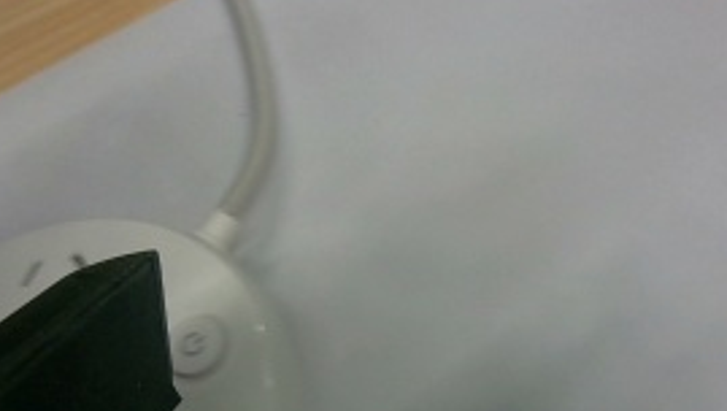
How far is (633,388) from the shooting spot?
0.16 metres

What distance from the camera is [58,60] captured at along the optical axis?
0.927 feet

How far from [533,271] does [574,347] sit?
0.03 m

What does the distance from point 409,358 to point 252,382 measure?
49 millimetres

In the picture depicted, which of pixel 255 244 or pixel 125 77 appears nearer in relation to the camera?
pixel 255 244

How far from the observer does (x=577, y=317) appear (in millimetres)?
172

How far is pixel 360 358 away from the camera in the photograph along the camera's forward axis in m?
0.17

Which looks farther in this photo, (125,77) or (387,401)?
(125,77)

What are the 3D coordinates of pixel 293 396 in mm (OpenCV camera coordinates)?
(-19, 52, 158)

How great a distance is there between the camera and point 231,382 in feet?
0.48

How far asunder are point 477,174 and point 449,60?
54mm

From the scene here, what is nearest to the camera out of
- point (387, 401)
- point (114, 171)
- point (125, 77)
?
point (387, 401)

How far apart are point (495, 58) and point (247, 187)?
107mm

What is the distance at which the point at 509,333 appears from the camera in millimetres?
172

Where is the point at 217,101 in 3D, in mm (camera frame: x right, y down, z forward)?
(-56, -40, 234)

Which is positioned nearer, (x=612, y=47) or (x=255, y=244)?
(x=255, y=244)

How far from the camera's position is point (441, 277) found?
184 millimetres

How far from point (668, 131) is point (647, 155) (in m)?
0.01

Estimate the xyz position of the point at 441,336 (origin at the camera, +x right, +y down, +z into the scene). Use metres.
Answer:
(0.024, 0.040, 0.174)

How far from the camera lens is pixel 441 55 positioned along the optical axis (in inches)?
9.17

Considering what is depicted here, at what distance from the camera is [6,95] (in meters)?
0.25

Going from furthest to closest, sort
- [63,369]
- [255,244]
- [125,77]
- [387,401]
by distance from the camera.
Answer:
[125,77] > [255,244] > [387,401] > [63,369]

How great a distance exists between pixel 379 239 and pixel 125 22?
0.589 ft
